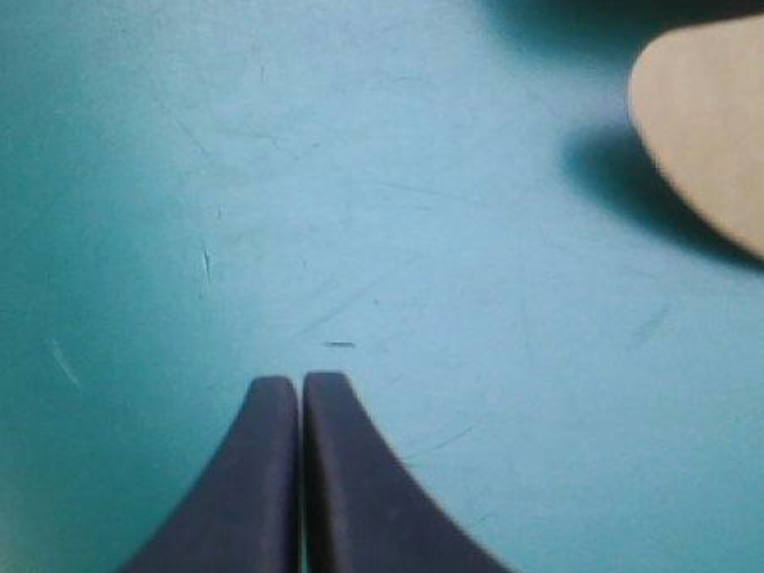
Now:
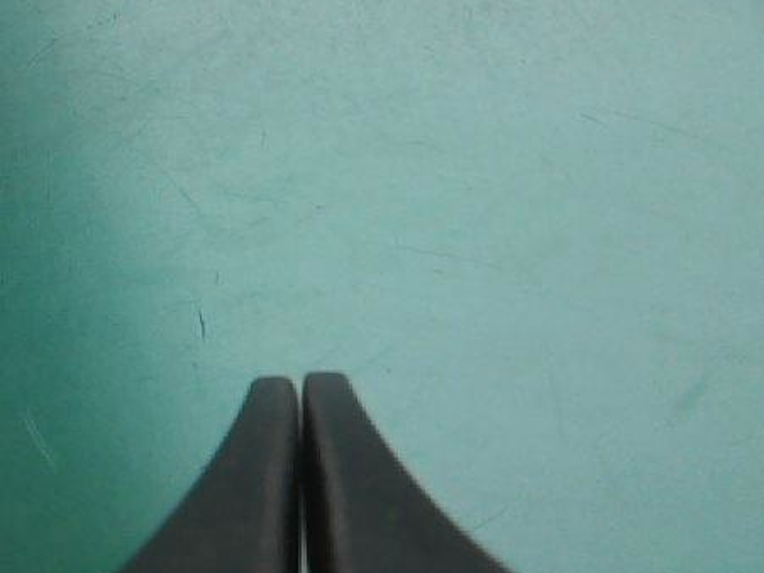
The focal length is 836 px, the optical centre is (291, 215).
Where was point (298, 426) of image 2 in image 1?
on the gripper
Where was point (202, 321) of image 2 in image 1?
[206, 254]
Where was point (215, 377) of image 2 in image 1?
[220, 306]
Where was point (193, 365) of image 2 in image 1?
[199, 296]
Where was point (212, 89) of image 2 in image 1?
[212, 20]
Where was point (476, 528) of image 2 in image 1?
[448, 439]
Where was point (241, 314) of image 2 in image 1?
[242, 248]
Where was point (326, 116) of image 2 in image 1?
[323, 49]
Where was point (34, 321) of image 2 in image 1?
[52, 254]
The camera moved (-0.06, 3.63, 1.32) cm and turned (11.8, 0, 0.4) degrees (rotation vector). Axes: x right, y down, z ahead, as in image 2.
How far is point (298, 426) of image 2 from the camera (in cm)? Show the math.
Same point in image 1: it moves with the camera, so can't triangulate
Depth by eye ≈ 10.0 cm
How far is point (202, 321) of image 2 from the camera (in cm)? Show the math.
Same point in image 1: (206, 254)
Lens distortion: small
Without the rotation = (206, 254) rotated by (-11.8, 0, -0.4) degrees = (204, 431)
Disparity in y = 431 − 321 = 110 px
Pixels from centre = 431 − 215 = 216 px
Depth = (focal length × move down − pixels from centre × move ahead) ÷ disparity = (836 × 3.63 − 216 × 1.32) ÷ 110 = (3034.68 − 285.12) ÷ 110 = 2749.56 ÷ 110 = 25.0 cm
